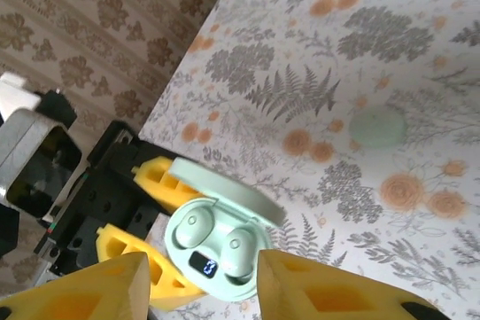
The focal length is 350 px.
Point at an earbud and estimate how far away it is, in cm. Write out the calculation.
Location: (195, 227)
Edge pixels: (181, 245), (208, 209)
Apparent size = √((208 - 181)² + (245 - 209)²) = 45 px
Actual size ≈ 2.2 cm
Distance from the camera = focal length · actual size / apparent size = 350 · 2.2 / 45 = 17.1 cm
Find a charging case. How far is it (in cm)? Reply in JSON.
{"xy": [236, 206], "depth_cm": 14.3}
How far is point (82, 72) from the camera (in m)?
0.711
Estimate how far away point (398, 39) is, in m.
0.449
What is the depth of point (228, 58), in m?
0.657
